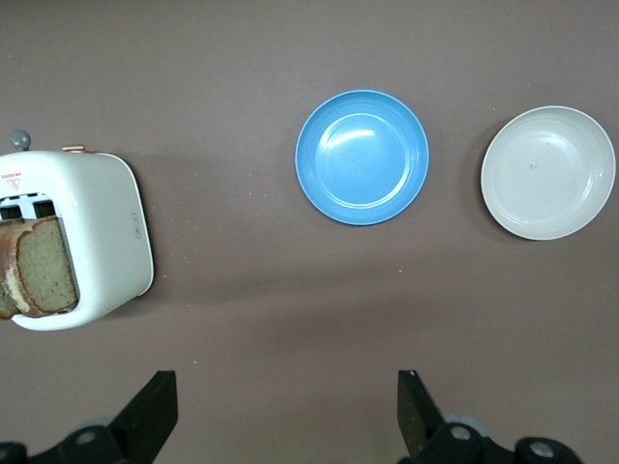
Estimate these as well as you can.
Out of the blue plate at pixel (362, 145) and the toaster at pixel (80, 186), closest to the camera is the toaster.
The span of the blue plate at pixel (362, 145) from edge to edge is 7.8 inches.
